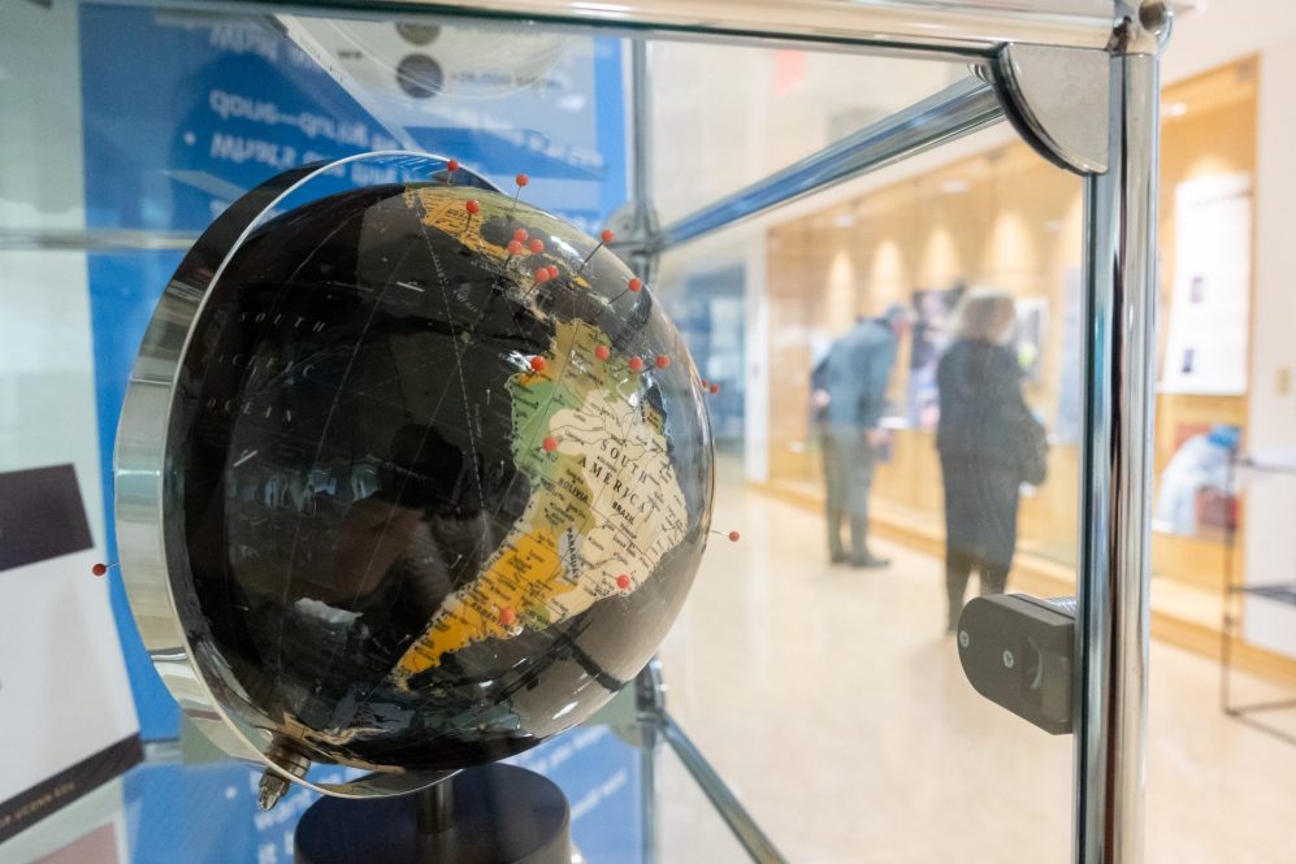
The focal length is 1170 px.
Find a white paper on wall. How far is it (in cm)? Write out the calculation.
Pixel: (1210, 289)
Endpoints: (1203, 393), (1218, 177)
Size in the image = √((1218 - 1203)² + (393 - 177)²) = 217 px
Real size ≈ 85.0 cm
Depth = focal length · real size / size in the image = 1170 · 85.0 / 217 = 458.3 cm
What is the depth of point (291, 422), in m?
0.918
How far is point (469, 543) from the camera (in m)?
0.922
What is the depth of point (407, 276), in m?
0.950
